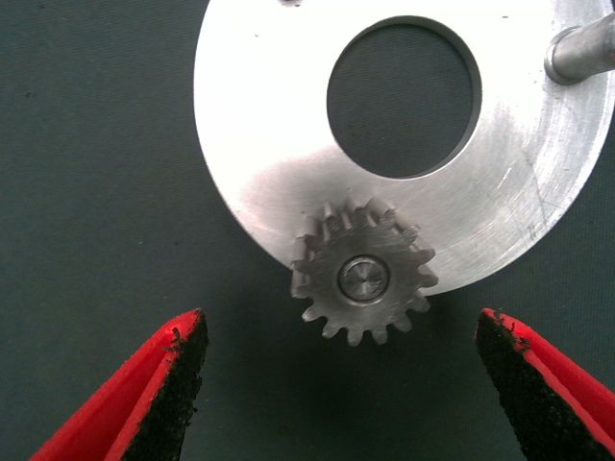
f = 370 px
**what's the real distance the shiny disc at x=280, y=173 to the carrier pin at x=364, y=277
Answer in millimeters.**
47 mm

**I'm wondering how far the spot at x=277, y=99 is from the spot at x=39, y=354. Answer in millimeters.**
137 mm

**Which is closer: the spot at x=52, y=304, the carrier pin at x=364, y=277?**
The carrier pin at x=364, y=277

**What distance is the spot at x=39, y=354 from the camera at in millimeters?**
147 mm

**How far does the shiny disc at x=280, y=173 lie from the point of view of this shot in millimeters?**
126 mm

